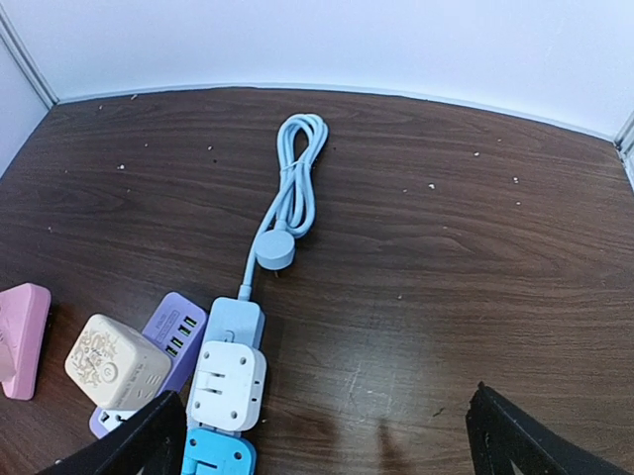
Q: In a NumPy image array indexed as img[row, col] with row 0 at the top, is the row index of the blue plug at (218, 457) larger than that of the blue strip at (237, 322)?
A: yes
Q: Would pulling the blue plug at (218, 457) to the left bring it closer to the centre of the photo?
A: no
